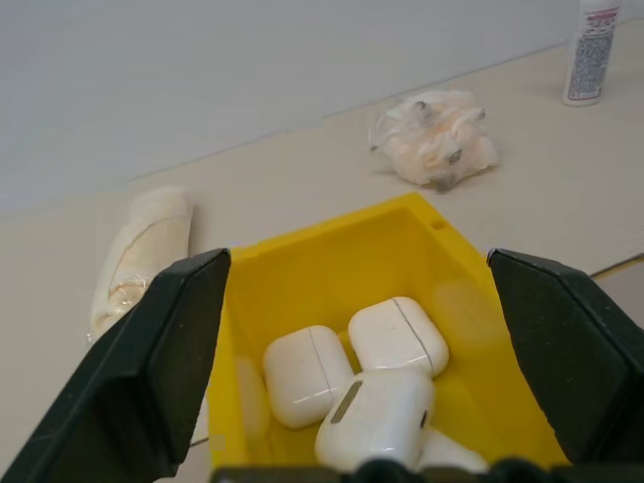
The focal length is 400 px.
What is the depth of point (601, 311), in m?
0.066
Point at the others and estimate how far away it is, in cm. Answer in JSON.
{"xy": [299, 375], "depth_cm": 19.2}
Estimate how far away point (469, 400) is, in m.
0.184
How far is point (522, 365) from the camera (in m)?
0.087
